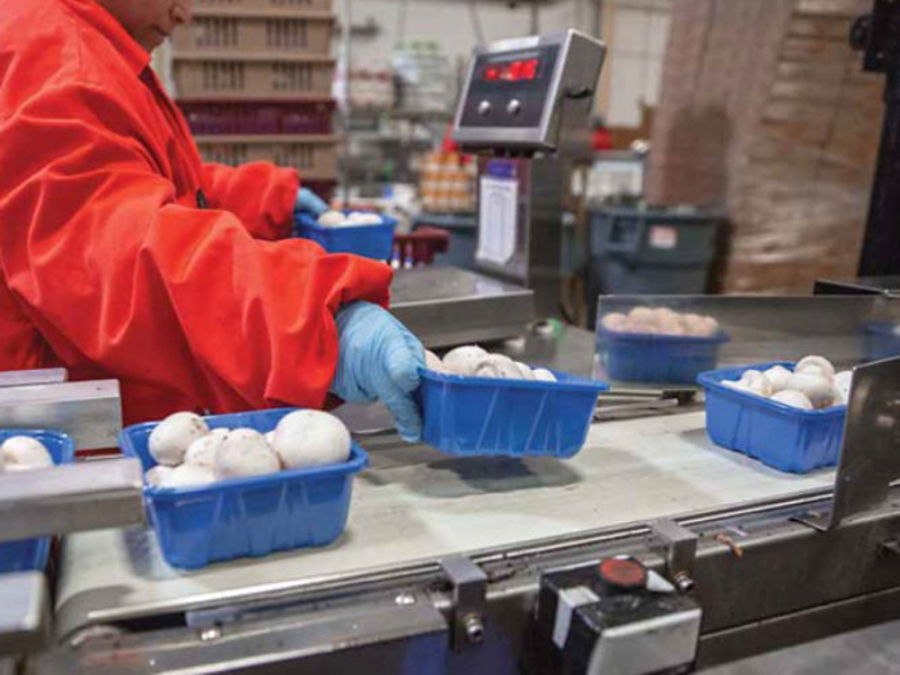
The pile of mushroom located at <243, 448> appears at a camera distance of 1007 millimeters.
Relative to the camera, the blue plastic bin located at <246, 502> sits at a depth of 1003 millimeters.
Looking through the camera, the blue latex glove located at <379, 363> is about 1094 millimeters away.
